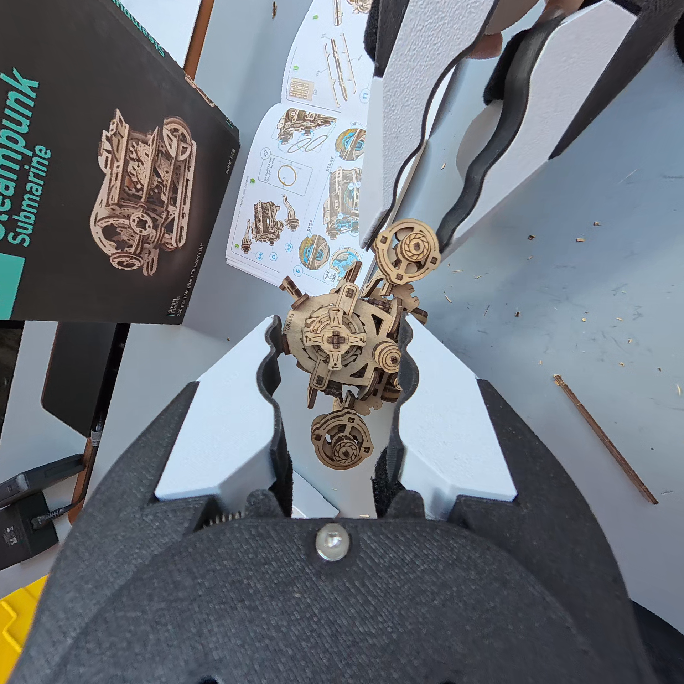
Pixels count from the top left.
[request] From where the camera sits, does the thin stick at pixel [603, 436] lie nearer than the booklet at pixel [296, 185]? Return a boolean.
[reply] True
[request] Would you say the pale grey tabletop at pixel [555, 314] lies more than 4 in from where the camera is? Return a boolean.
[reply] True
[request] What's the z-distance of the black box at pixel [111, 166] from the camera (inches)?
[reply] 7.5 in.
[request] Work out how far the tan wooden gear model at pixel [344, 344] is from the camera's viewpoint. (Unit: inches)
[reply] 5.3 in.
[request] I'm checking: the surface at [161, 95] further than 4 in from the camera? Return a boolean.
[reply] True
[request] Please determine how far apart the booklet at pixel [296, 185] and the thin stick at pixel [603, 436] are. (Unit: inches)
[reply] 11.7 in.
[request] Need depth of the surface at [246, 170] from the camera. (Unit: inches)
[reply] 10.1 in.
